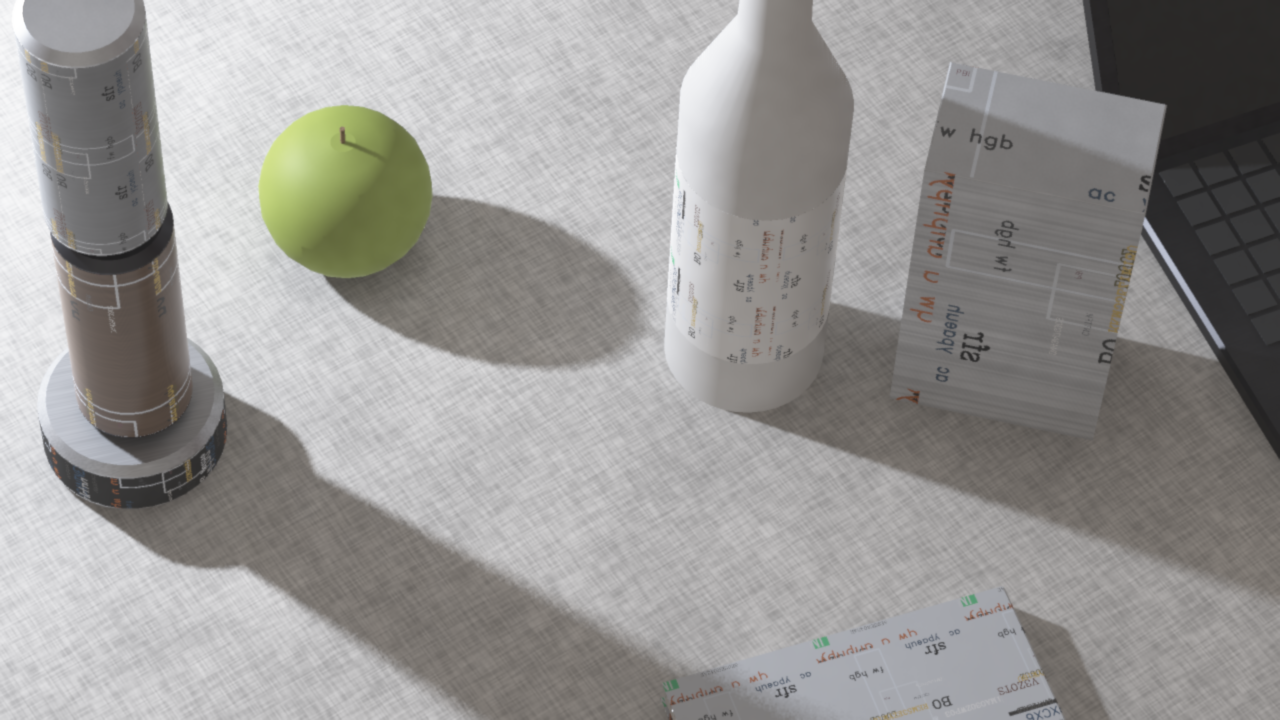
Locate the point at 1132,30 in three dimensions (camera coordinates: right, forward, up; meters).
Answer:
(0.238, 1.831, 0.159)

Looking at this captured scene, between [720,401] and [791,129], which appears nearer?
[791,129]

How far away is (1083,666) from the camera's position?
5.609ft

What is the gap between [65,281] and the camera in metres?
1.634

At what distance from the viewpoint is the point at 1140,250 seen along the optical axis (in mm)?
1845

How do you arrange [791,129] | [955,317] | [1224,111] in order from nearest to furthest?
[791,129] < [955,317] < [1224,111]

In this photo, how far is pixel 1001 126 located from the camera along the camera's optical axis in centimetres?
166.0

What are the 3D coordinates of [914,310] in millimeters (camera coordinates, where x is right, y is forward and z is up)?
(125, 1729, 23)

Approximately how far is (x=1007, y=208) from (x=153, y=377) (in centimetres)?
38.5

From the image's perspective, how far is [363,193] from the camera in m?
1.764

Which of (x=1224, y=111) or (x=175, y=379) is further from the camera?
(x=1224, y=111)

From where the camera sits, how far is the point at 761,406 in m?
1.780

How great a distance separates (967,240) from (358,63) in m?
0.372

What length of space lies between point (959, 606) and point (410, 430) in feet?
0.887

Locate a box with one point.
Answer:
(1024, 249)

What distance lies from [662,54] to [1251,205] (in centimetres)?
30.3

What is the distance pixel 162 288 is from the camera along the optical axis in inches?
64.58

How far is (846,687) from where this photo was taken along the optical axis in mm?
1683
